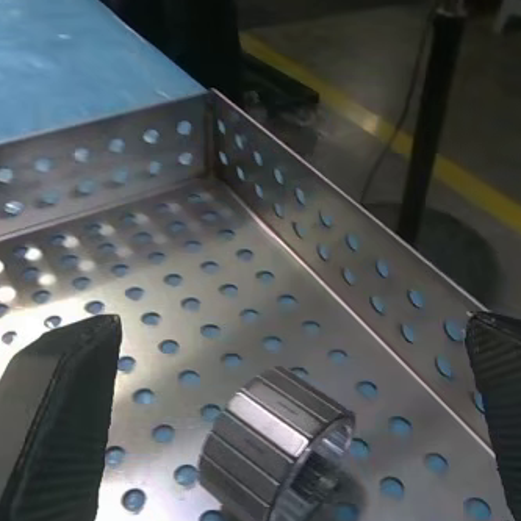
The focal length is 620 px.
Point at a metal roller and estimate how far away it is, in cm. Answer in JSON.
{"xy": [273, 451], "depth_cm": 13.7}
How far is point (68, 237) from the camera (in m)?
0.236
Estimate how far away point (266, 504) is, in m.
0.137
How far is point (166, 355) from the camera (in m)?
0.193
